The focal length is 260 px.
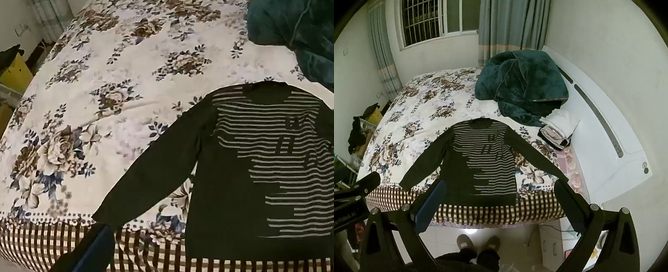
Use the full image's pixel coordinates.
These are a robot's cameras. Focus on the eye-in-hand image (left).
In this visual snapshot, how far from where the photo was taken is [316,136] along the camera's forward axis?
759 mm

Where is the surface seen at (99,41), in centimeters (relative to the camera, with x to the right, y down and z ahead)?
(-37.5, -49.3, 129.0)

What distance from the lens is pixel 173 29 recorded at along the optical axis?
121.9cm

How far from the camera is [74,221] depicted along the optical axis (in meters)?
0.747

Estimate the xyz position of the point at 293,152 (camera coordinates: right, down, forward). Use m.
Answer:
(0.396, 0.050, 0.742)

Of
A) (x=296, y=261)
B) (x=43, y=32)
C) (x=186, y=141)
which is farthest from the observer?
(x=43, y=32)

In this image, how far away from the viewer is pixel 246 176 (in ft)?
2.388

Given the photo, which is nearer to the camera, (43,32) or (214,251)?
(214,251)

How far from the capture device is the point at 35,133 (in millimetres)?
999

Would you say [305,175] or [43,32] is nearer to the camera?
[305,175]

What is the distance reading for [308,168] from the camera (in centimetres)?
70.0

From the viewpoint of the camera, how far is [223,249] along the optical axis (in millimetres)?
620

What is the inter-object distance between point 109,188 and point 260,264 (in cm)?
49.6

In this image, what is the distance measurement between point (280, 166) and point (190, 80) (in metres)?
0.489

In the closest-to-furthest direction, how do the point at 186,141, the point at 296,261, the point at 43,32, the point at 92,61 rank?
the point at 296,261 < the point at 186,141 < the point at 92,61 < the point at 43,32

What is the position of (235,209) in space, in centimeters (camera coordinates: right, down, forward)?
(18.5, 20.4, 67.5)

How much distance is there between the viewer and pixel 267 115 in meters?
0.841

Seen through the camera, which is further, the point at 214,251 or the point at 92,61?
the point at 92,61

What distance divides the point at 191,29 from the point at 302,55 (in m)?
0.546

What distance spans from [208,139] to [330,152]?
1.331ft

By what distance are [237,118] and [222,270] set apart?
49.7 cm

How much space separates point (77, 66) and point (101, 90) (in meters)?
0.272

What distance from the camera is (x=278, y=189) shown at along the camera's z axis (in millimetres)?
684
